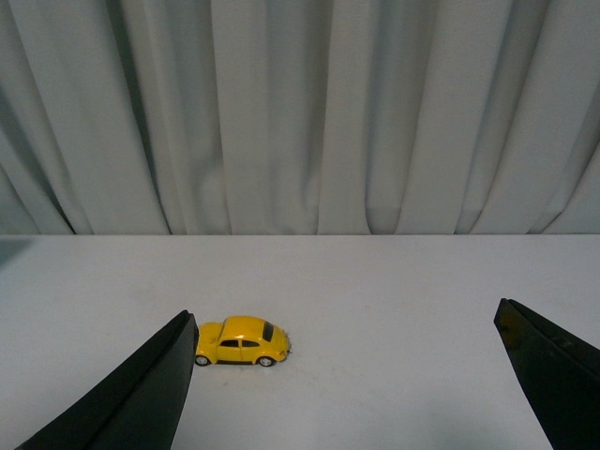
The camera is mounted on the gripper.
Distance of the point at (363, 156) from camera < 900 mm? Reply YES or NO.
YES

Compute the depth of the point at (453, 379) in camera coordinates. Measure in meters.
The distance from the camera to the point at (453, 379) is 0.384 m.

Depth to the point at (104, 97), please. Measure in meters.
Seen from the camera, the point at (104, 97) lies at a depth of 0.487 m.

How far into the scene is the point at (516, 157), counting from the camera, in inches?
The camera sees the point at (516, 157) at a depth of 20.2 in.

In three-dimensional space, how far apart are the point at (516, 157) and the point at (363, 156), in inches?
The straight-line distance between the point at (516, 157) and the point at (363, 156) is 8.4 in.

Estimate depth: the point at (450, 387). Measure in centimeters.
The point at (450, 387) lies at roughly 37.5 cm from the camera.

